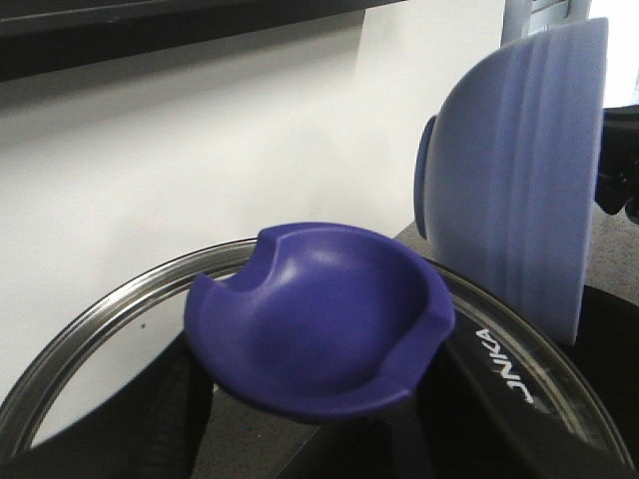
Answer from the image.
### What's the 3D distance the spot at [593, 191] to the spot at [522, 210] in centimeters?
2.5 centimetres.

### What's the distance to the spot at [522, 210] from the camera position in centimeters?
18.9 centimetres.

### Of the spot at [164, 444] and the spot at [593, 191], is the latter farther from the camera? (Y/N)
Y.

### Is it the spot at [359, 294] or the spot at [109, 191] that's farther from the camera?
The spot at [109, 191].

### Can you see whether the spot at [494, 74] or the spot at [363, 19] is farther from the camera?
The spot at [363, 19].

